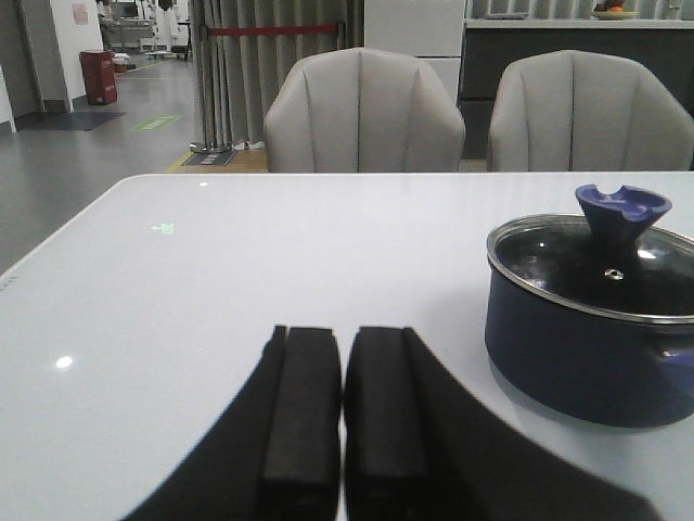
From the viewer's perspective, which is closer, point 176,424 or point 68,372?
point 176,424

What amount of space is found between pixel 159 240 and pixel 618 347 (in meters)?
0.514

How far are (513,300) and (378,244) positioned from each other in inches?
11.23

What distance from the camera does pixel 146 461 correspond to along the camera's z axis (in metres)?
0.335

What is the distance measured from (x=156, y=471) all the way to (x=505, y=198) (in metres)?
0.622

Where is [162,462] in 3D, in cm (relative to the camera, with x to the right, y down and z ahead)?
(-11.6, 14.1, 33.4)

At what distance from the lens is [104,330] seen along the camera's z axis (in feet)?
1.544

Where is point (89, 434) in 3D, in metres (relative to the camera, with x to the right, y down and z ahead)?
(-0.171, 0.131, 0.356)

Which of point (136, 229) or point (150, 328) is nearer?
point (150, 328)

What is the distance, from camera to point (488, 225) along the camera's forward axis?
27.53 inches

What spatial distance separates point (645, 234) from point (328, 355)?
411 mm

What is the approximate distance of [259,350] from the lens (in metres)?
0.442

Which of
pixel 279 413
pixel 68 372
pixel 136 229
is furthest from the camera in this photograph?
pixel 136 229

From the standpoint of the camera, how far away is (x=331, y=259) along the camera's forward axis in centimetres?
60.0

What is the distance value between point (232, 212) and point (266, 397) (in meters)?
0.672

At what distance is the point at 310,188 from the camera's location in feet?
2.751

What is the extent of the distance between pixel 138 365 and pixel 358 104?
104.5 centimetres

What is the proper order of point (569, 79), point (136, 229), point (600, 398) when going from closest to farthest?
1. point (600, 398)
2. point (136, 229)
3. point (569, 79)

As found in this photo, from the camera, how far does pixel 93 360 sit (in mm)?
429

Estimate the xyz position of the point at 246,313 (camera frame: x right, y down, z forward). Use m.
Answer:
(-0.094, 0.071, 0.496)

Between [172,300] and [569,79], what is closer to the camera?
[172,300]

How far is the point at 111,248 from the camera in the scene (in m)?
0.630

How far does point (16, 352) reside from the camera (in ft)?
1.443
